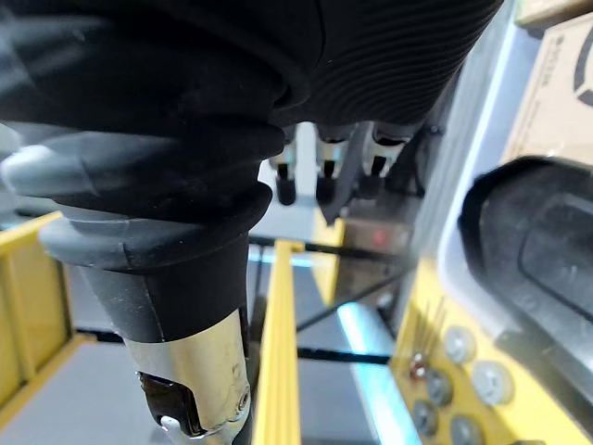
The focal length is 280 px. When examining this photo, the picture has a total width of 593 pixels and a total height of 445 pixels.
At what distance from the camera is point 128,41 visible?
1.63 inches

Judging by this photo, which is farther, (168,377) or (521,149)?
(521,149)

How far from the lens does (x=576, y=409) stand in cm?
13.8

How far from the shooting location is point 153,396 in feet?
0.267

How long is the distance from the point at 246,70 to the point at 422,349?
88.6cm

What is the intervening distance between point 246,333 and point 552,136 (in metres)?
0.273

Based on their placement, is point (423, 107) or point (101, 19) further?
point (423, 107)

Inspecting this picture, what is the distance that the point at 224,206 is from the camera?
0.065 meters

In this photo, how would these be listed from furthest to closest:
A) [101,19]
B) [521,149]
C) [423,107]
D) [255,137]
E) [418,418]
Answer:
1. [418,418]
2. [521,149]
3. [423,107]
4. [255,137]
5. [101,19]

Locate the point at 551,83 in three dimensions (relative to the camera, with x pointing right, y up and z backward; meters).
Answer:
(0.211, 0.121, -0.220)

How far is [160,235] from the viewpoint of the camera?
0.199ft

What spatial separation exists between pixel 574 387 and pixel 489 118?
0.235 metres

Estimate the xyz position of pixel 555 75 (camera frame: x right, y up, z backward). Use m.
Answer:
(0.212, 0.126, -0.218)

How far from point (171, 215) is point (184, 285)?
2.0 cm

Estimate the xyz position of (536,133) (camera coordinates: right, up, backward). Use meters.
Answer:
(0.204, 0.083, -0.230)

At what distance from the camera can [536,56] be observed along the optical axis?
253 mm

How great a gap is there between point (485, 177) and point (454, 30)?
21.5 cm

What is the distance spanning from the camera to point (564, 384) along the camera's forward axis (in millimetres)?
148

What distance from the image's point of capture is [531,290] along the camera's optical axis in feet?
0.583

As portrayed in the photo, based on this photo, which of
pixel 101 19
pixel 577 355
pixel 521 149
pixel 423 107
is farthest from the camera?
pixel 521 149

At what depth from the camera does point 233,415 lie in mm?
93

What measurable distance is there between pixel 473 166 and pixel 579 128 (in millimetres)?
86

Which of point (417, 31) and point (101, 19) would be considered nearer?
point (101, 19)
